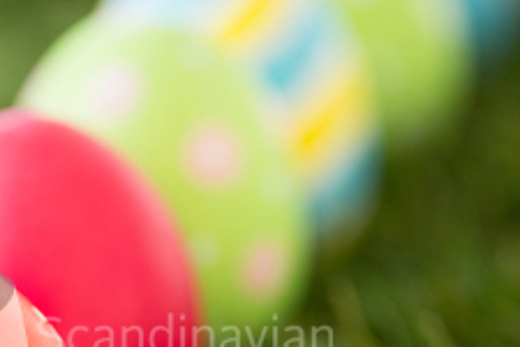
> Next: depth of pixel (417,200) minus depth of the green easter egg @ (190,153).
roughly 3.5 inches
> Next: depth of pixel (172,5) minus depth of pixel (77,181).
roughly 3.0 inches
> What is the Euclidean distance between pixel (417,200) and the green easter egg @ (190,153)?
roughly 4.3 inches
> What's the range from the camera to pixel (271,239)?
roughly 11.0 inches
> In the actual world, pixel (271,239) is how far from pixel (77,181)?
roughly 2.0 inches
